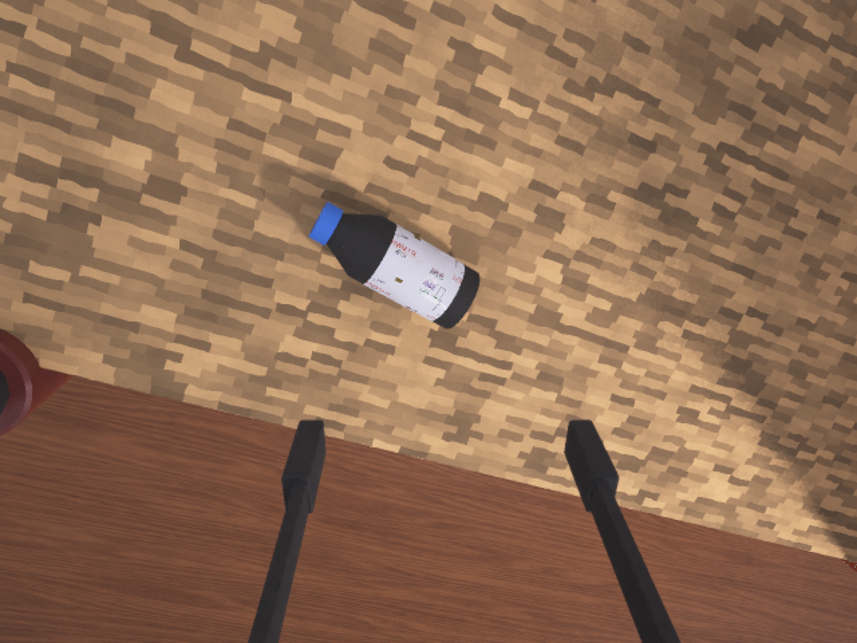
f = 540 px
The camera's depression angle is 70°.
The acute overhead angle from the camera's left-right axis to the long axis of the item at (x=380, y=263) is 31°.
